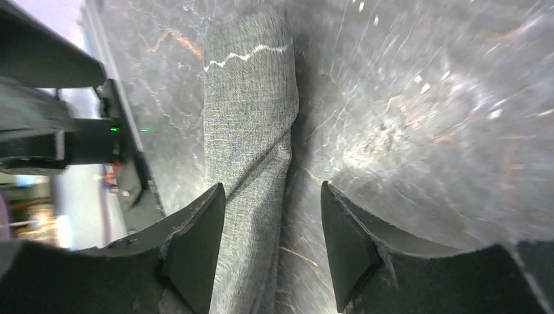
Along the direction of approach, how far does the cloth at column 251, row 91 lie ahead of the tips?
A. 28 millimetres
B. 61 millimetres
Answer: B
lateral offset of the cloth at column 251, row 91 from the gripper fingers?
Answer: 14 millimetres to the left
